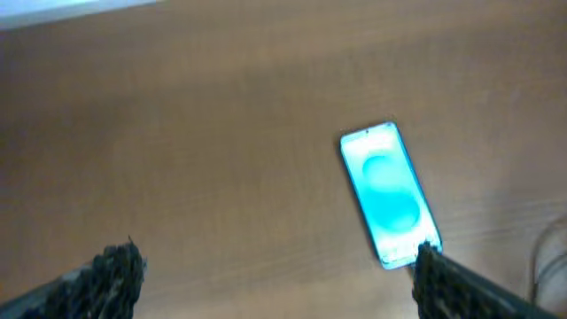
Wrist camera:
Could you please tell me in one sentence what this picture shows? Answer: A flat, rectangular, light-blue object with two rounded darker turquoise patches lies on a brown surface, with dark gripper fingers at the bottom of the view.
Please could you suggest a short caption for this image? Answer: Light-blue rectangle near a gripper
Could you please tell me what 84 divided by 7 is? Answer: 12
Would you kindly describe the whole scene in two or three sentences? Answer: The view looks down on a mostly bare brown surface, with a pale area beyond its edge at the top left. A thin, light-blue rectangular object with turquoise patches rests on the right side, close to one of the two dark gripper fingers that reach in from the bottom. Part of a dark, curved, cable-like shape shows at the right edge, and the image is rather blurry.
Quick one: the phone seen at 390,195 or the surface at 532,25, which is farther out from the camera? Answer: the surface at 532,25
